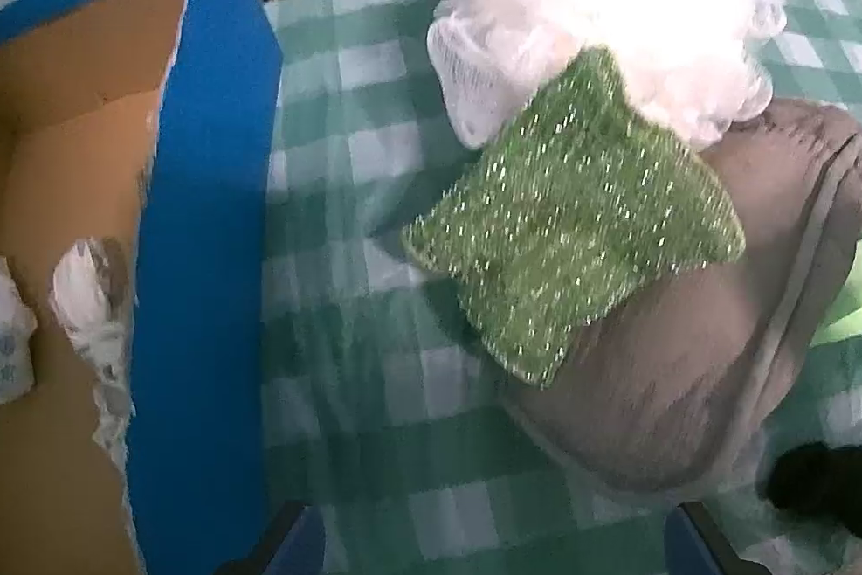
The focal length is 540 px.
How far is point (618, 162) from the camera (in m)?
0.149
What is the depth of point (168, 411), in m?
0.135
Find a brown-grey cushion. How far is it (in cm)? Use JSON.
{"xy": [657, 399], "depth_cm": 16.8}
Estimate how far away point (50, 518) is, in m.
0.209
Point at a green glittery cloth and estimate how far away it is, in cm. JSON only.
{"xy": [583, 202], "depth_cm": 16.5}
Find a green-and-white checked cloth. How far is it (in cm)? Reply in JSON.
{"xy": [472, 565], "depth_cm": 22.0}
